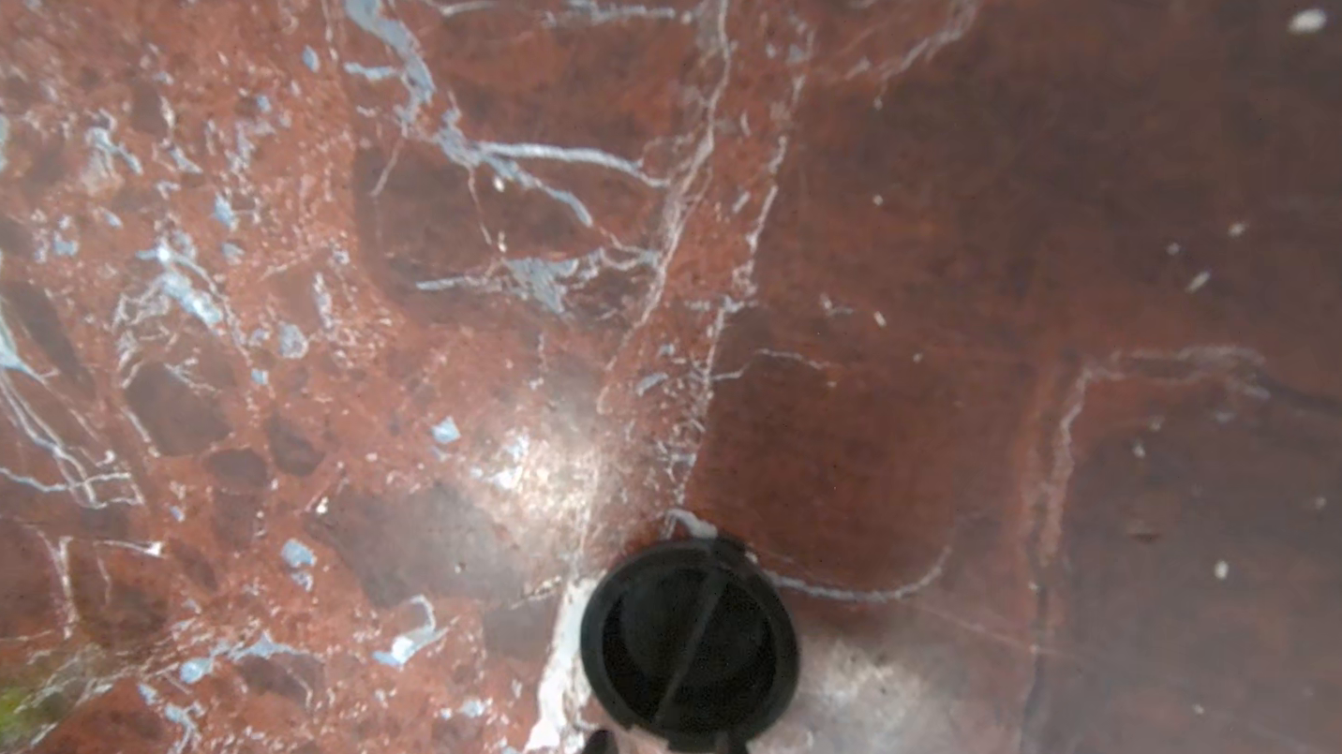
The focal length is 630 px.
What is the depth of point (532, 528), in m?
0.109
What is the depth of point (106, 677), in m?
0.128
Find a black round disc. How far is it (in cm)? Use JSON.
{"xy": [689, 641], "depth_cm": 10.5}
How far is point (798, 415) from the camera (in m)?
0.099
